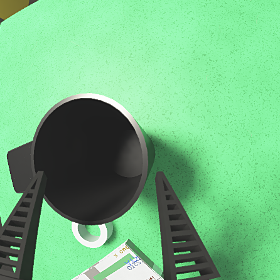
> How far must the arm move sideways so the gripper is aligned with the cup in centimetres?
1.6 cm to the left to line up with the cup.
> How far must you still advance to be level with the cup in centimetres?
I'd say 6.9 cm.
